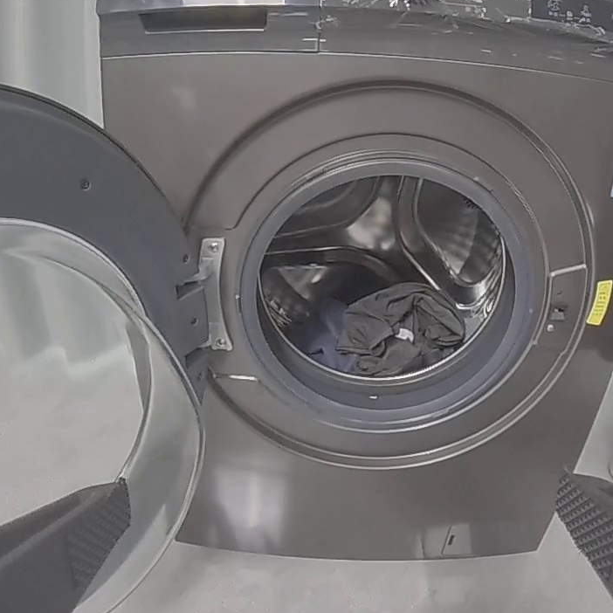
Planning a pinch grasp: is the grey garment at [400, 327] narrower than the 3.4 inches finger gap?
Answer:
No.
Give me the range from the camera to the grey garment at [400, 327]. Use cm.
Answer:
69.7
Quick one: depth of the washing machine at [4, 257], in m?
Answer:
0.260
